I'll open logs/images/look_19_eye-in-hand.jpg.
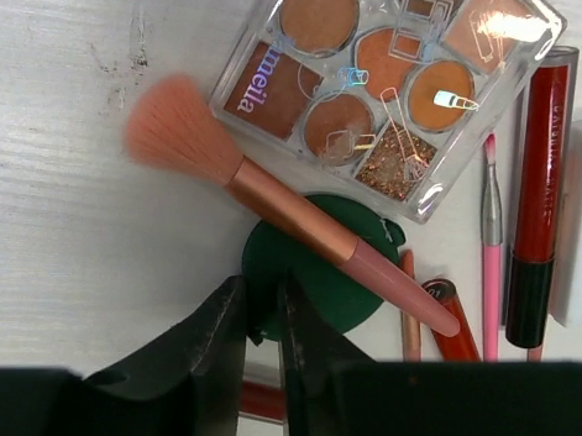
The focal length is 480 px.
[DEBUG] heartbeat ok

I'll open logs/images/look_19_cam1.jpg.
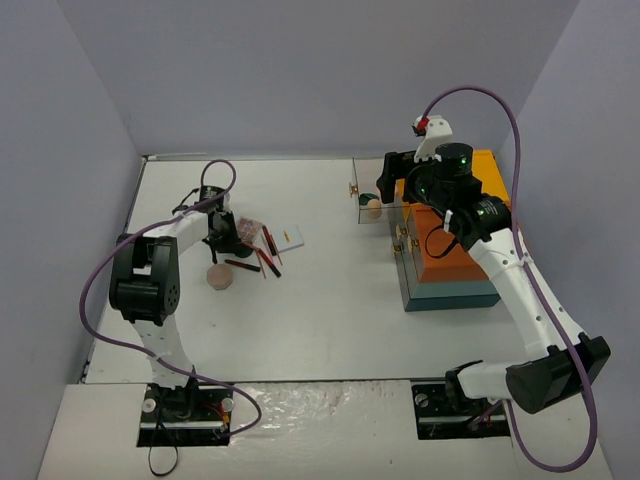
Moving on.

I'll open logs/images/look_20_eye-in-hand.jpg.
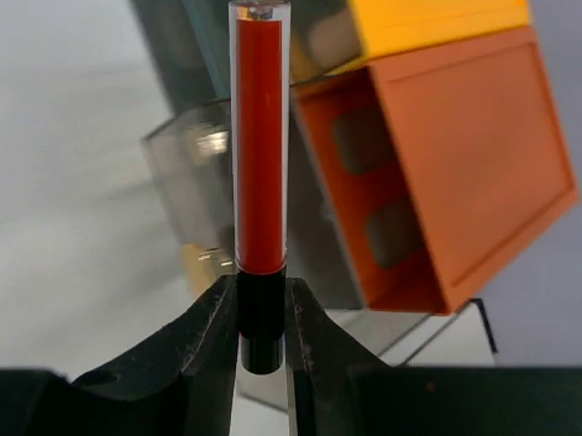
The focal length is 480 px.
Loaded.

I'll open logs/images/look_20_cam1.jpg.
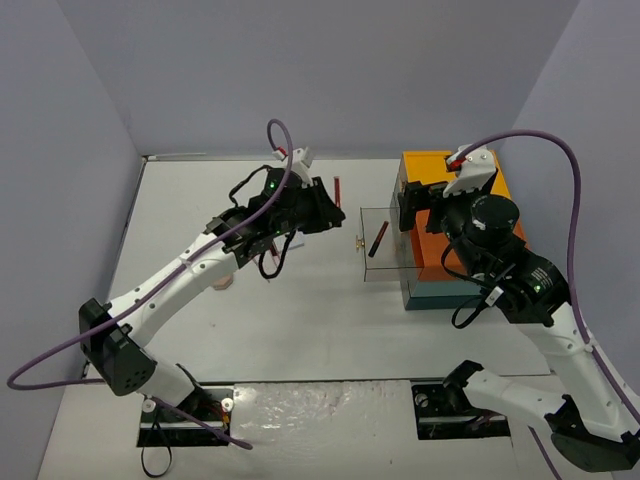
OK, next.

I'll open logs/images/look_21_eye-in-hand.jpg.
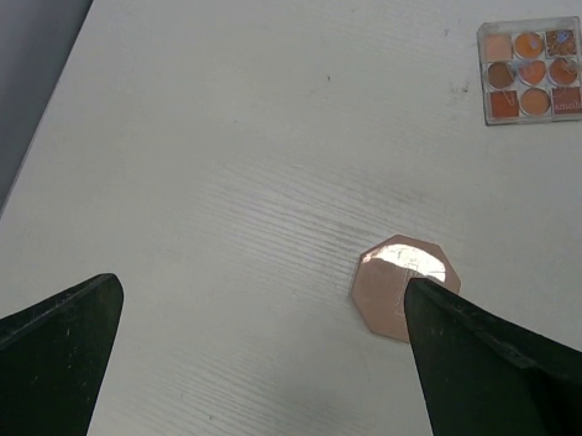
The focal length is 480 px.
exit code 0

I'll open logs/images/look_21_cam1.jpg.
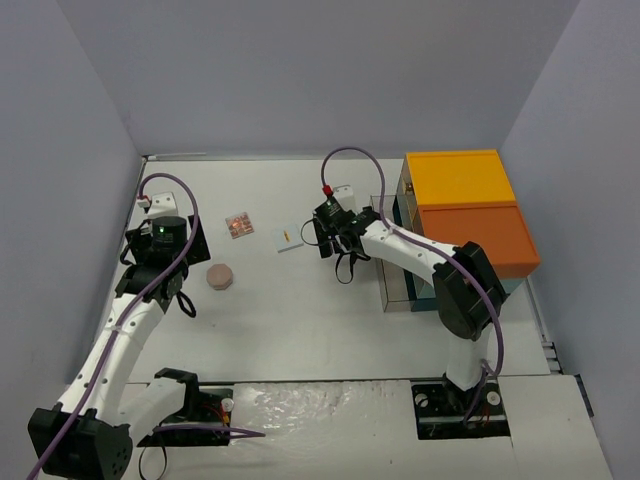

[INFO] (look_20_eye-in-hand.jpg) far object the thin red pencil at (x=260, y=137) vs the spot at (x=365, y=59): The spot at (x=365, y=59)
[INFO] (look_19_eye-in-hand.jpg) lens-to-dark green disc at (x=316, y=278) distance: 140 millimeters
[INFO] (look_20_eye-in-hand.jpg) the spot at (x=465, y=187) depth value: 323 millimeters
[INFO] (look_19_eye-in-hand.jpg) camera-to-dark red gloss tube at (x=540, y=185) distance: 147 millimeters
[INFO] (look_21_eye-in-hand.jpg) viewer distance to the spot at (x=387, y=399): 310 millimeters
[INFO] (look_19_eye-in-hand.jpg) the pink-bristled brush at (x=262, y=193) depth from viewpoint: 120 millimeters
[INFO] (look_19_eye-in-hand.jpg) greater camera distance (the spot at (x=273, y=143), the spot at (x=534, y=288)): The spot at (x=534, y=288)
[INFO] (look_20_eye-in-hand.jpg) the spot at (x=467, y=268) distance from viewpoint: 316 millimeters
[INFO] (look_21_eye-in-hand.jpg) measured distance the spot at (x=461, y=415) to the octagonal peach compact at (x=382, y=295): 190 millimeters
